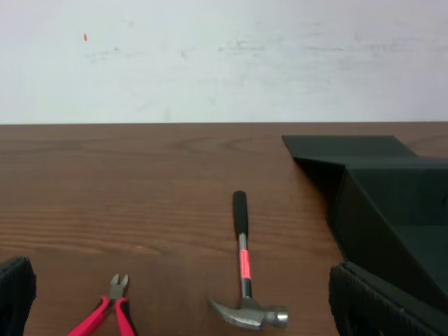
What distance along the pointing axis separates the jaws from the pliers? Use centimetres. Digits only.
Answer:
11.7
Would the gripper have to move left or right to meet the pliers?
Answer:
left
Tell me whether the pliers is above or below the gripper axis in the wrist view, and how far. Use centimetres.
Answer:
14.8 down
